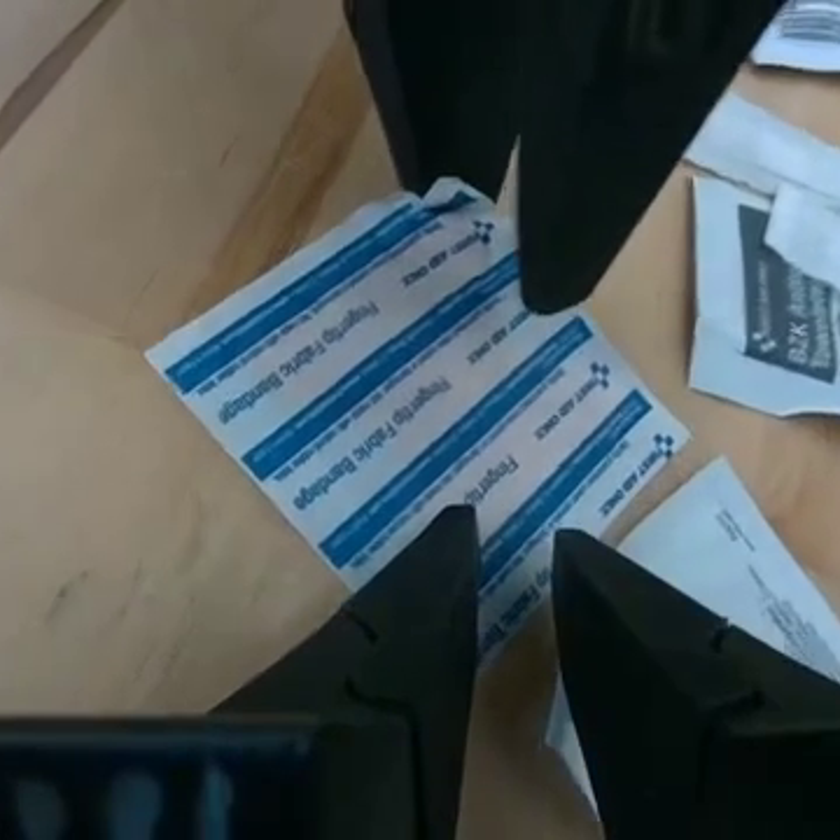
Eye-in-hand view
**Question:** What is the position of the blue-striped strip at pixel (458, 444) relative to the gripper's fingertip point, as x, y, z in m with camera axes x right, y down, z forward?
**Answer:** [-0.007, -0.016, 0.006]

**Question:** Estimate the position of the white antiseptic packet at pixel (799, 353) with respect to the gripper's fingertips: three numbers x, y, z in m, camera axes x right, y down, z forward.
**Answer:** [0.058, -0.033, 0.031]

